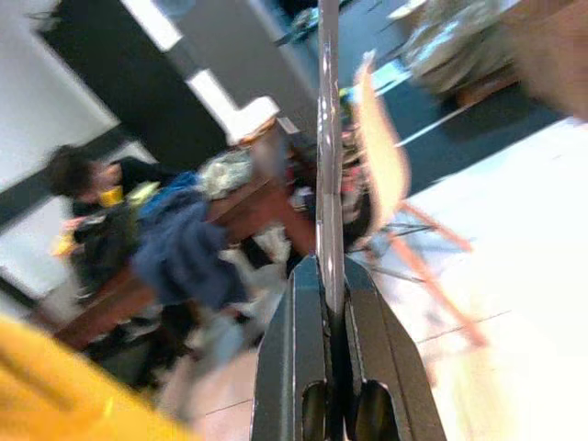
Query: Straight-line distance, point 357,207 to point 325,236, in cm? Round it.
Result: Roughly 77 centimetres
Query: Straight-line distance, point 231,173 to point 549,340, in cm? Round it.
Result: Roughly 83 centimetres
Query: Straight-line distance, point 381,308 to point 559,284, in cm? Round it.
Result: Roughly 108 centimetres
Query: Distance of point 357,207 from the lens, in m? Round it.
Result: Roughly 0.85 metres
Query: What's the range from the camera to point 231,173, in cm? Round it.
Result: Roughly 87 centimetres
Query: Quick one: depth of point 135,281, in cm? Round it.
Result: Roughly 81 centimetres
